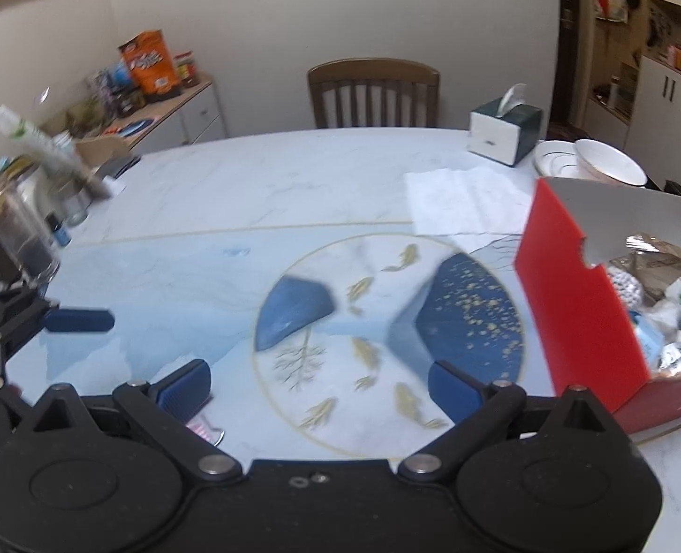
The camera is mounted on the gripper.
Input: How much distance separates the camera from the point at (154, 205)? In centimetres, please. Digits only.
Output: 49.5
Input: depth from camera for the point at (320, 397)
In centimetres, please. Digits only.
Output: 26.1
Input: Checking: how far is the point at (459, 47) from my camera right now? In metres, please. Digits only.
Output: 0.973
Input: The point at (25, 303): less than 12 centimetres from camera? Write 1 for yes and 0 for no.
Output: 0
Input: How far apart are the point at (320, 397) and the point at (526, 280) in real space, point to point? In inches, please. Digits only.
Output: 8.9
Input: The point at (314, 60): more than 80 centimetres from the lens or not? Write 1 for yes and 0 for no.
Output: 1
